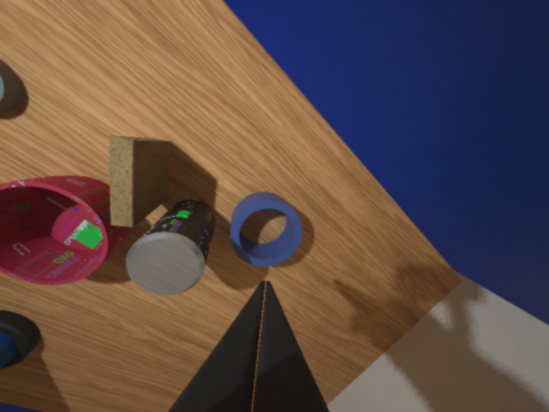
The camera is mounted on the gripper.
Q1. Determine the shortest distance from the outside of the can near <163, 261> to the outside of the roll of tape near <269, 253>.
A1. 2 centimetres

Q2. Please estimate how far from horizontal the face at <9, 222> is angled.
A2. 87°

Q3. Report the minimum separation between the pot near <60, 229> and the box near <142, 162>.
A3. 3 centimetres

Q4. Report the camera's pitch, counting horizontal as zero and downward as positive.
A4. 70°

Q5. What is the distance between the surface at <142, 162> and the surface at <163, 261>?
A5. 9 centimetres

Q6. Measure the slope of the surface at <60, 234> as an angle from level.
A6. 1°

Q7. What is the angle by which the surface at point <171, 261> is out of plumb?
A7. 90°

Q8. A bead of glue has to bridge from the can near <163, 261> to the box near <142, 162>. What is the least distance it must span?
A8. 1 centimetre

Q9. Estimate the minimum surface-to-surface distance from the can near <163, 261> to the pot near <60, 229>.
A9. 4 centimetres

